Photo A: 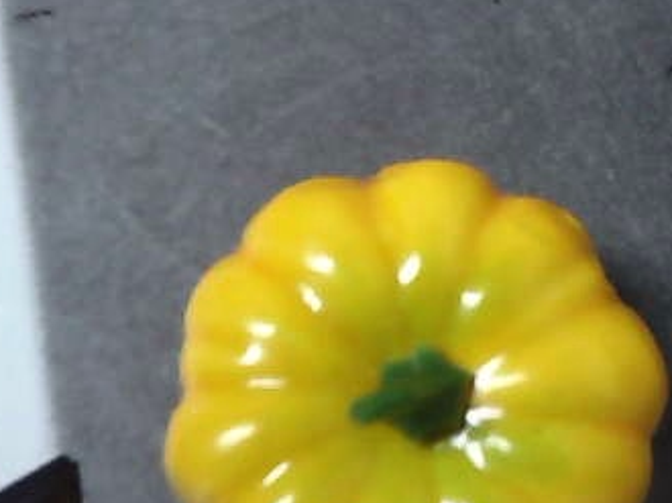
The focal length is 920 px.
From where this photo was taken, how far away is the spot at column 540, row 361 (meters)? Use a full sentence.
The camera's distance to the spot at column 540, row 361 comes out to 0.131 m.
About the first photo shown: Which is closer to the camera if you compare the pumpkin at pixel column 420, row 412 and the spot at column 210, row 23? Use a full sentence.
Comparing the pumpkin at pixel column 420, row 412 and the spot at column 210, row 23, the smaller distance from the camera belongs to the pumpkin at pixel column 420, row 412.
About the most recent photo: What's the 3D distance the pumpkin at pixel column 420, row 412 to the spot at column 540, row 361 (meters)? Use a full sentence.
Measured point to point, the pumpkin at pixel column 420, row 412 and the spot at column 540, row 361 are 0.019 m apart.
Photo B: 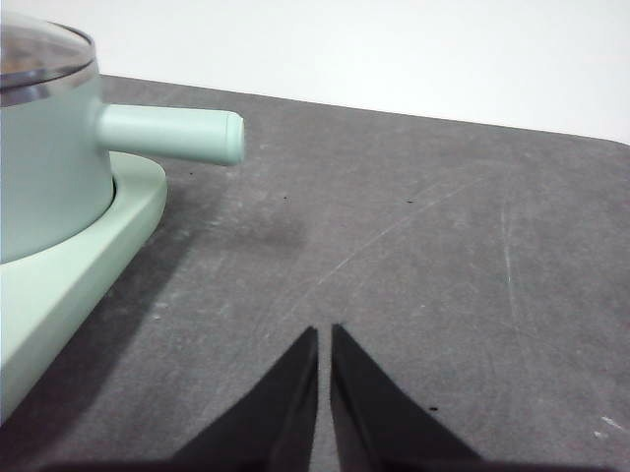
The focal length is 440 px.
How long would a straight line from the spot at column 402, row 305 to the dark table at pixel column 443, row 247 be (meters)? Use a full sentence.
From the spot at column 402, row 305 to the dark table at pixel column 443, row 247 it is 0.095 m.
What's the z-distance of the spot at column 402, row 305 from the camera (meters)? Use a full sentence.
Along the camera's viewing axis, the spot at column 402, row 305 is 0.325 m out.
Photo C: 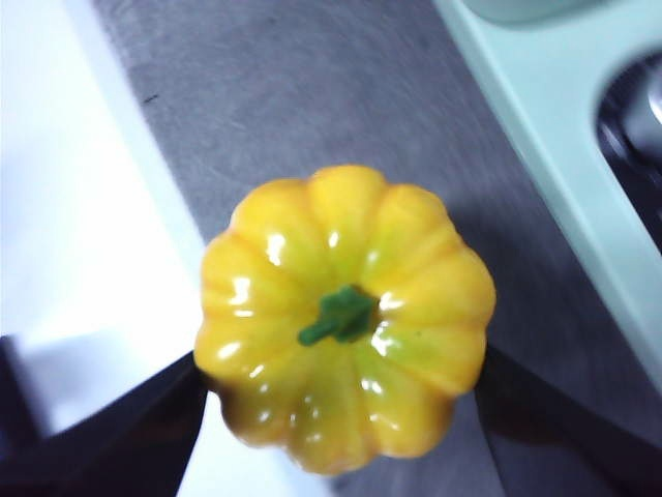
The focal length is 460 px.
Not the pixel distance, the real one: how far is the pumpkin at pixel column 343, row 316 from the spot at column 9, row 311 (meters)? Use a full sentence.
The distance from the pumpkin at pixel column 343, row 316 to the spot at column 9, row 311 is 0.238 m.
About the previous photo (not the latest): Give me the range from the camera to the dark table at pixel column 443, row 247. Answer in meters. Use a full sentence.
The distance between the lens and the dark table at pixel column 443, row 247 is 0.395 m.
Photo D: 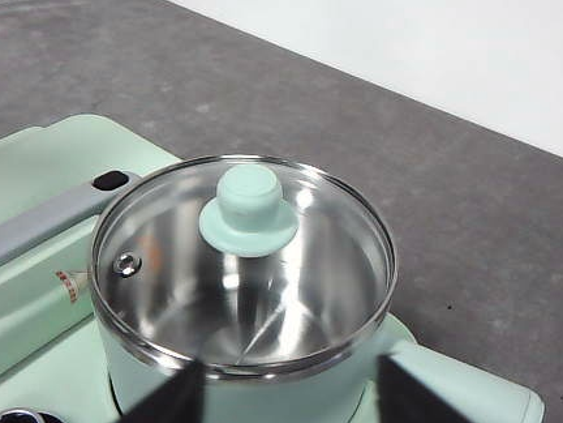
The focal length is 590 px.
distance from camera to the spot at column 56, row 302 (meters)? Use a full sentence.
The scene depth at the spot at column 56, row 302 is 0.348 m.
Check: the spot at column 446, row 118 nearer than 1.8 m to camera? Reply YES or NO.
YES
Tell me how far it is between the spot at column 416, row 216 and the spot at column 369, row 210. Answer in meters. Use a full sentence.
The 3D distance between the spot at column 416, row 216 and the spot at column 369, row 210 comes to 0.258 m.
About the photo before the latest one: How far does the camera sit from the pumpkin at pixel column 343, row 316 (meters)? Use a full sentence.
Measured from the camera, the pumpkin at pixel column 343, row 316 is 0.103 m away.
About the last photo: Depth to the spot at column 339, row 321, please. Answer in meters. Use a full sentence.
Measured from the camera, the spot at column 339, row 321 is 0.327 m away.
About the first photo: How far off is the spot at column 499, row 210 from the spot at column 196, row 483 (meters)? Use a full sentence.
distance from the spot at column 196, row 483 to the spot at column 499, row 210 is roughly 0.061 m
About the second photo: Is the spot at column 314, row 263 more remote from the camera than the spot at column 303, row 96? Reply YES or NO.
NO
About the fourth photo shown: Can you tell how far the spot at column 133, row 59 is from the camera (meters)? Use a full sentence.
Along the camera's viewing axis, the spot at column 133, row 59 is 0.794 m out.
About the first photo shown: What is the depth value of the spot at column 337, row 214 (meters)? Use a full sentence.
From where the picture was taken, the spot at column 337, row 214 is about 0.141 m away.
